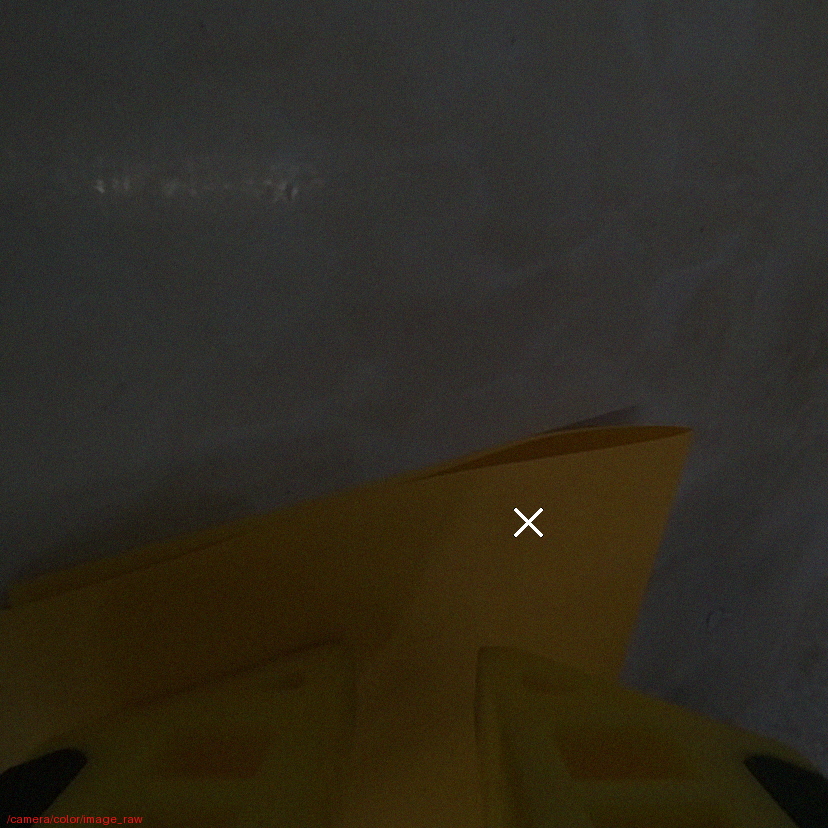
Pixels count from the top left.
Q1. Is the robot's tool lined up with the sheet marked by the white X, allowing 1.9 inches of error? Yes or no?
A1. Yes.

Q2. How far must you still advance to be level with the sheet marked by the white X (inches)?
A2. 0.8 inches.

